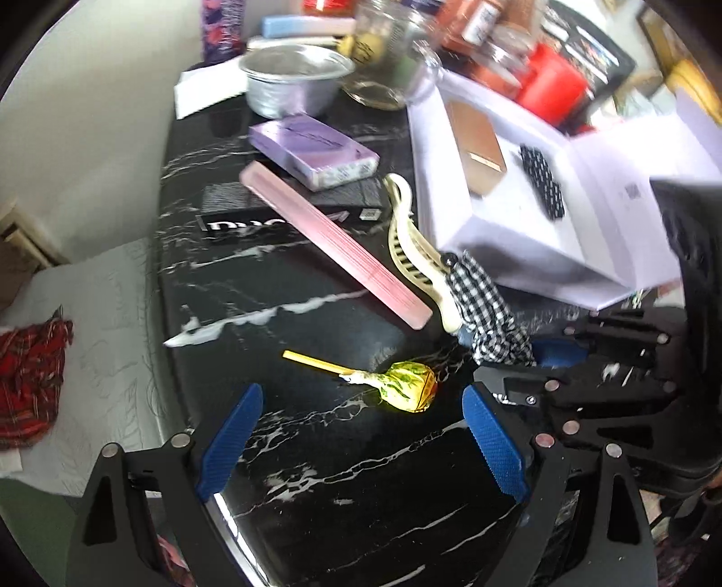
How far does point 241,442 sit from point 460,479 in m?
0.128

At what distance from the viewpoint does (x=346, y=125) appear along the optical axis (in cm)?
21.1

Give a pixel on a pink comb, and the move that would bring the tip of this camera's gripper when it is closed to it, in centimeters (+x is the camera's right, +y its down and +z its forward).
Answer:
(334, 244), offset (-1.3, -6.6, 0.8)

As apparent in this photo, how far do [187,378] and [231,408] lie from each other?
58 mm

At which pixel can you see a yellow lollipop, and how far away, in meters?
(406, 386), 0.124 meters

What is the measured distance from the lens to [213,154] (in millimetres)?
170

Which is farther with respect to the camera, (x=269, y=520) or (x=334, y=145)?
(x=334, y=145)

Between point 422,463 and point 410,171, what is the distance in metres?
0.211

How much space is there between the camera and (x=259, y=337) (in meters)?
0.138

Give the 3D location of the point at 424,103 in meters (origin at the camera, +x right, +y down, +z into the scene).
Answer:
(0.057, -0.180, 0.195)

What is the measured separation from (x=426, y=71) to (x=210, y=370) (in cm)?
25.9

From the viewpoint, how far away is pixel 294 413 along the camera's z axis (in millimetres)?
130

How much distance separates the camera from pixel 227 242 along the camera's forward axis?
0.151 m

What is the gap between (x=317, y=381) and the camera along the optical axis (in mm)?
138

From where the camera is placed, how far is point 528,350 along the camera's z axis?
0.422ft

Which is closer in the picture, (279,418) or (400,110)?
(279,418)

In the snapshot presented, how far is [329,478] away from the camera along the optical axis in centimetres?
12.2

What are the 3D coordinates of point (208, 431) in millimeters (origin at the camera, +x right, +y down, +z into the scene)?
(-49, 41, 73)

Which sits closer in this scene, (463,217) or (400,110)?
(463,217)
